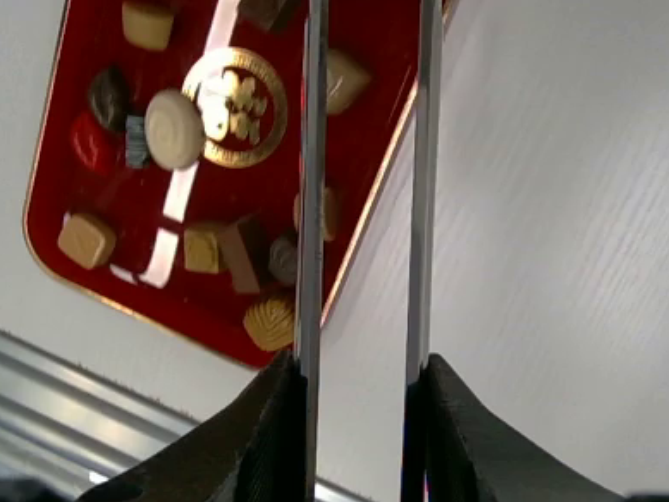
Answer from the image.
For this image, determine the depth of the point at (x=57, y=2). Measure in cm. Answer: 34.1cm
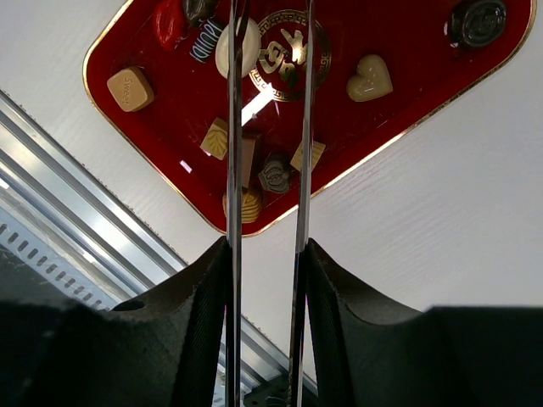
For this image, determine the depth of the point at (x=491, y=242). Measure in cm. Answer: 25.7cm
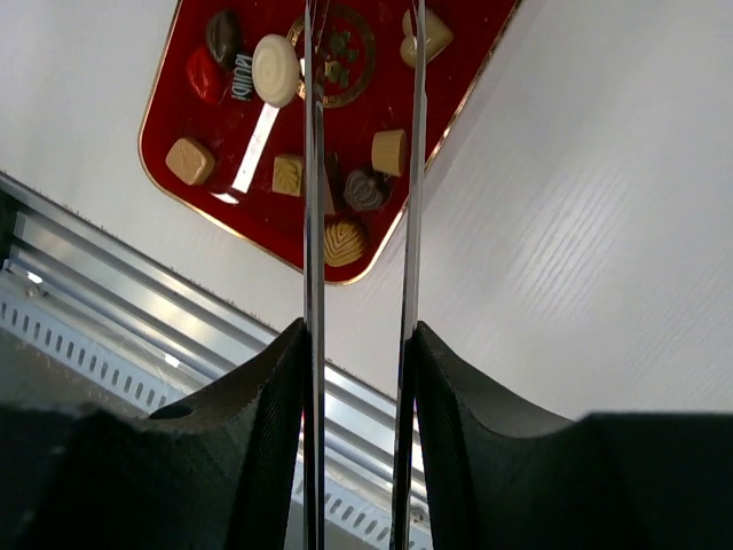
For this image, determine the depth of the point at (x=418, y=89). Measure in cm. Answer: 24.6cm
